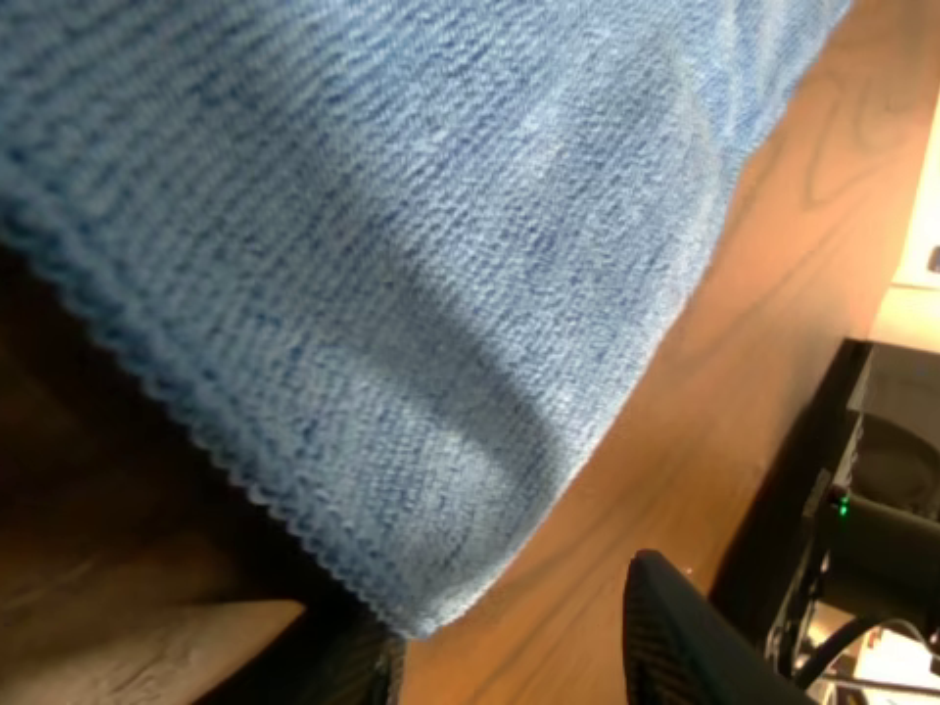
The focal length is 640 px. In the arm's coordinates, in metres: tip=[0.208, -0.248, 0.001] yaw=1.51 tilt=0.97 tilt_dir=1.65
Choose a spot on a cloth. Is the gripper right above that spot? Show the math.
Cloth: pixel (363, 204)
Going straight down, the gripper lands at: (477, 565)
Error right in the image ≈ -0.015 m
Error up in the image ≈ 0.055 m
Image right, in the arm's axes = (cos(yaw), sin(yaw)) = (cos(1.51), sin(1.51)) = (0.061, 0.998)
Image up, in the arm's axes = (-sin(yaw), cos(yaw)) = (-0.998, 0.061)
Move = error right × image right + error up × image up = -0.015 × (0.061, 0.998) + 0.055 × (-0.998, 0.061) = (-0.056, -0.012) m
New position = tip + move = (0.208, -0.248) + (-0.056, -0.012) = (0.152, -0.260) m
Distance to move = √((-0.056)² + (-0.012)²) = 0.057 m
Lined up (within 0.02 m)? 0.057 ≥ 0.02, so no
